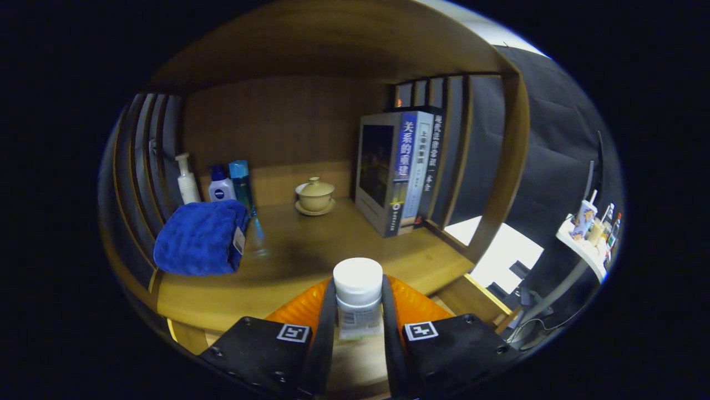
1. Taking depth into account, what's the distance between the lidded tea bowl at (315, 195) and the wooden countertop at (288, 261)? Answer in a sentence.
The real-world distance between the lidded tea bowl at (315, 195) and the wooden countertop at (288, 261) is approximately 0.159 m.
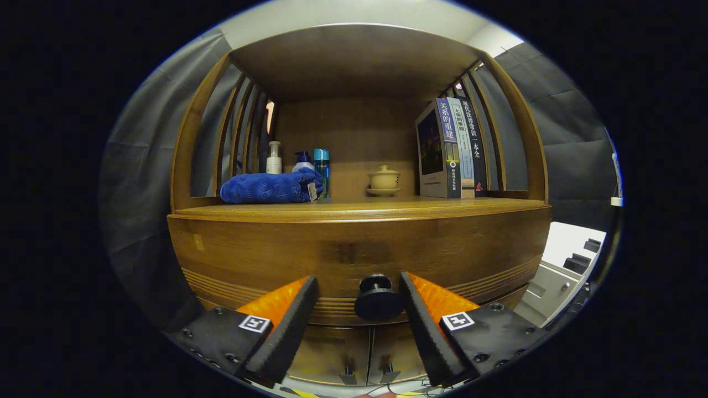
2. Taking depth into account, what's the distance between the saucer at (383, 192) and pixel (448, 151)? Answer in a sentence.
The real-world distance between the saucer at (383, 192) and pixel (448, 151) is approximately 0.219 m.
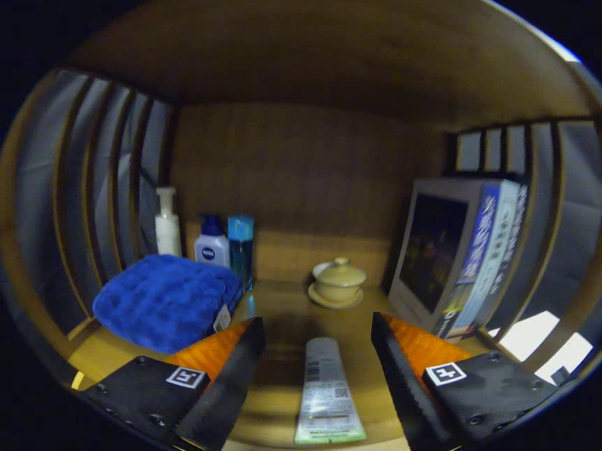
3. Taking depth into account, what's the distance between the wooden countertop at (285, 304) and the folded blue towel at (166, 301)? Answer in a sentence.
The real-world distance between the wooden countertop at (285, 304) and the folded blue towel at (166, 301) is approximately 0.187 m.
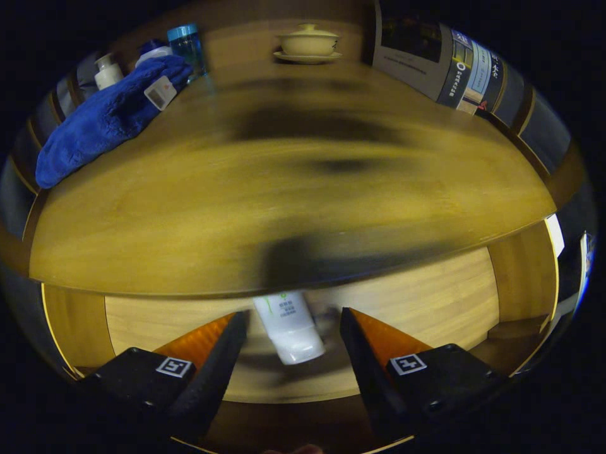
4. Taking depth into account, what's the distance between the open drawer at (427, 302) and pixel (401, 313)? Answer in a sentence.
The real-world distance between the open drawer at (427, 302) and pixel (401, 313) is approximately 0.029 m.
